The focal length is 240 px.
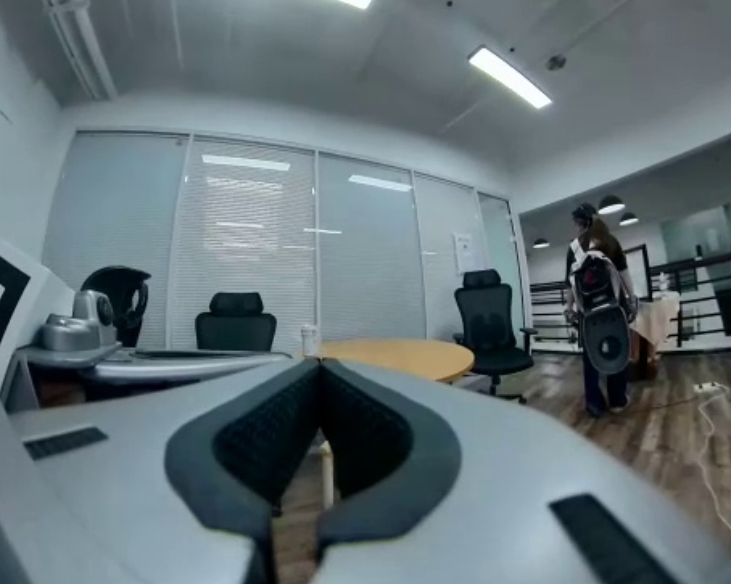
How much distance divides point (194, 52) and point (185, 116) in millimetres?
847

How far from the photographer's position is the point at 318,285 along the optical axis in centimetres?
184.8

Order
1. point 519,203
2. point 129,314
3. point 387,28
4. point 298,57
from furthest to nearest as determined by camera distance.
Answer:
point 519,203 > point 298,57 > point 387,28 > point 129,314

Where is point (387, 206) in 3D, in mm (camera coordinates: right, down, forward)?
(220, -794, 2199)

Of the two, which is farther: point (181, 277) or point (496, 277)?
point (496, 277)

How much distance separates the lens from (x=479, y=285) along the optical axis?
7.118ft

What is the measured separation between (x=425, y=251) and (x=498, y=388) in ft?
5.101

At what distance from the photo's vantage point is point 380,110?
223.8 centimetres

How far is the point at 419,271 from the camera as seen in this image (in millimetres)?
2328

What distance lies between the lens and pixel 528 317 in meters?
3.242

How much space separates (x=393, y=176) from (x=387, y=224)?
548 mm

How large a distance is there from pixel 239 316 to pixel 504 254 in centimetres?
322.3

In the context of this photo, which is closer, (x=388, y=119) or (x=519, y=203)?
(x=388, y=119)

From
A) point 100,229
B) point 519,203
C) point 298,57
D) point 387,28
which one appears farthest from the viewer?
point 519,203

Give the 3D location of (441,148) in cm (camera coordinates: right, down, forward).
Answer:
(100.2, -171.4, 264.6)

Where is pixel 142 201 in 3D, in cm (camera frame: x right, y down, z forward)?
(-159.1, -58.9, 121.5)

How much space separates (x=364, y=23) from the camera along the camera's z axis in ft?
4.771

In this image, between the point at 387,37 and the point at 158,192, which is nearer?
the point at 158,192

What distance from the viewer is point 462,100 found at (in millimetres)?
2574

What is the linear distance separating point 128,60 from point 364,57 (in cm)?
247.9

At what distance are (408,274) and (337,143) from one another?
4.588ft

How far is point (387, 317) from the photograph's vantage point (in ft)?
7.000

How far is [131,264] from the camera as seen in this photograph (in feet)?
3.937
